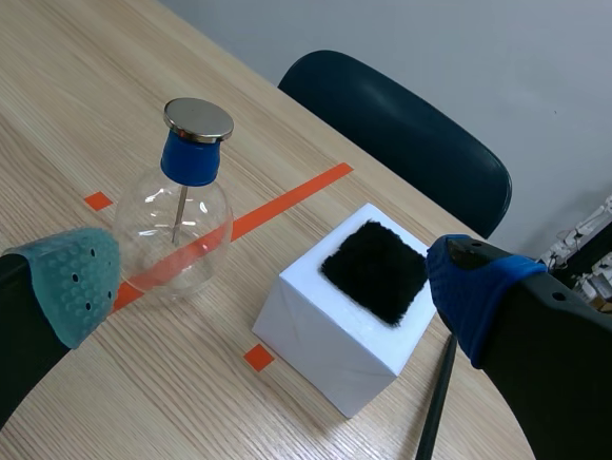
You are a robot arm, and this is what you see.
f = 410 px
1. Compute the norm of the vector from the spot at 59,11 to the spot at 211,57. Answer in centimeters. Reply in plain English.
The vector from the spot at 59,11 to the spot at 211,57 has a length of 22.7 centimeters.
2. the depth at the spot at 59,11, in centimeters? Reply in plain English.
The spot at 59,11 is at a depth of 62.1 centimeters.
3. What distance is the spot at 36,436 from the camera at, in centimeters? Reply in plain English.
Measured from the camera, the spot at 36,436 is 25.3 centimeters away.
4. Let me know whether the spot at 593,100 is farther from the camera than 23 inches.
yes
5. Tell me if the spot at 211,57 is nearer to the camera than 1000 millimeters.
yes
